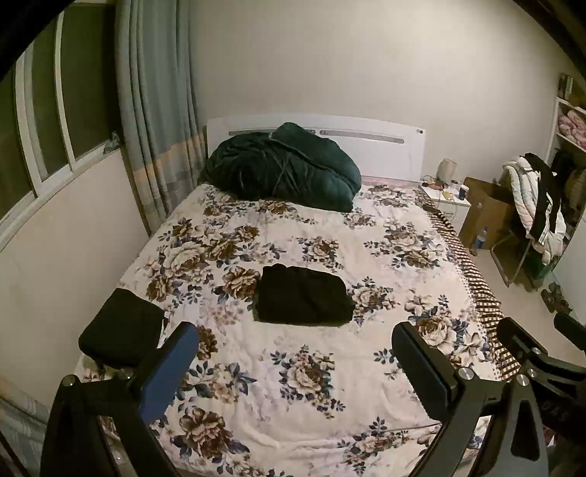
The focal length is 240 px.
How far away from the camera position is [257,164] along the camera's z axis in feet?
4.29

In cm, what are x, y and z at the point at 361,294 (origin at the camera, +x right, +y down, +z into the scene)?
(26.1, 20.9, 85.0)

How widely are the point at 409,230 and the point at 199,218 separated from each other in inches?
45.83

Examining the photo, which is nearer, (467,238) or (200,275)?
(200,275)

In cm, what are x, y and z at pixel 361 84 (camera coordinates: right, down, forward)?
(52.1, -118.9, 147.8)

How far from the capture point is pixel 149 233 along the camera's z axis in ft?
4.46

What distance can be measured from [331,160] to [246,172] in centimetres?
53.6

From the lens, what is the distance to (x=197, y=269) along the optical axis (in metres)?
0.92

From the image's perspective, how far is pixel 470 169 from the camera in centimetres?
175.1

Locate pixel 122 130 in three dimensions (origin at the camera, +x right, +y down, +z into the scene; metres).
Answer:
(-0.954, -0.627, 0.969)

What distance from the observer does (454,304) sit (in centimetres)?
77.3

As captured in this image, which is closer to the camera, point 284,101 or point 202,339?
point 202,339

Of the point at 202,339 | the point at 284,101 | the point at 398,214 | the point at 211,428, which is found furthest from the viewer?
the point at 284,101

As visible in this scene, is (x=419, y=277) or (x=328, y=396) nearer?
(x=328, y=396)

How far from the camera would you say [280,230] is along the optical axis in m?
1.16

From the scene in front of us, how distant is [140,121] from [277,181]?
2.910 feet

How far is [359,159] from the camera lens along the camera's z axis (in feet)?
5.79

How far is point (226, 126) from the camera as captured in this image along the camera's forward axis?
171.0 cm

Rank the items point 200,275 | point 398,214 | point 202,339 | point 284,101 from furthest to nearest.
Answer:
1. point 284,101
2. point 398,214
3. point 200,275
4. point 202,339

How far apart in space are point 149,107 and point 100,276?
983 mm

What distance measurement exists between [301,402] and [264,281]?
439mm

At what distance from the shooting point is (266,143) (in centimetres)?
138.1

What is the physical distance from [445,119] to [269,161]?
5.142 feet
